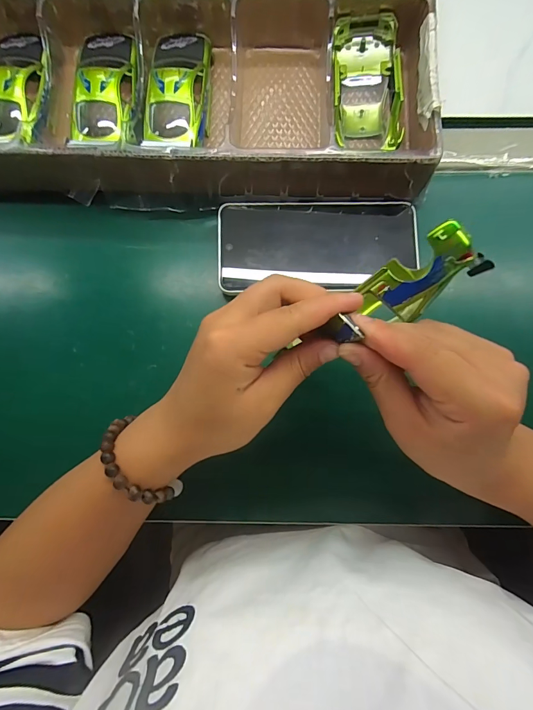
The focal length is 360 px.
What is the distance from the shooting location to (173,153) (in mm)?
270

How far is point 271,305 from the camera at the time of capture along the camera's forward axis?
19.3cm

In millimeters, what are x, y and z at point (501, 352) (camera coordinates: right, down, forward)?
(119, -1, 180)

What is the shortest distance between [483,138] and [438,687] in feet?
1.309

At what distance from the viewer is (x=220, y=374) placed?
17.7 cm

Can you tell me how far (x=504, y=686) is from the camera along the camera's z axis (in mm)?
149

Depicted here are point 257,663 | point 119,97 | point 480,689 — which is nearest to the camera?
point 480,689

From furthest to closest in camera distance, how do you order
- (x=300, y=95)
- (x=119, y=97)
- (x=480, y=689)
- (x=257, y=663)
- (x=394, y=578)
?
1. (x=300, y=95)
2. (x=119, y=97)
3. (x=394, y=578)
4. (x=257, y=663)
5. (x=480, y=689)

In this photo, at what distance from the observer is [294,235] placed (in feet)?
0.985

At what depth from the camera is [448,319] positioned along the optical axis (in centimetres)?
30.9

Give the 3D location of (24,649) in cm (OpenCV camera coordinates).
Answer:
(-14.5, 17.6, 21.3)

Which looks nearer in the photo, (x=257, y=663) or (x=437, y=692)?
(x=437, y=692)

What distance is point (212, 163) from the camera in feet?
0.909

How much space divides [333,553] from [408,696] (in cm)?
9.0

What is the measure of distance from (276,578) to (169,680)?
74 mm

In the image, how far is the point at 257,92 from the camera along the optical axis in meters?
0.326

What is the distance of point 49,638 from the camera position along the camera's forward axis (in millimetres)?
225

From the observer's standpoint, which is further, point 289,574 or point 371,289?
point 289,574

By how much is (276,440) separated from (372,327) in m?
0.170

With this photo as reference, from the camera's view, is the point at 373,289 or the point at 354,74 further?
the point at 354,74

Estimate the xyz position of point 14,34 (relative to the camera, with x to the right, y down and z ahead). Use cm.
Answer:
(-23.1, -29.3, 32.7)

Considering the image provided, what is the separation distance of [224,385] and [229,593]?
132 mm

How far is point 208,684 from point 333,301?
0.191 meters
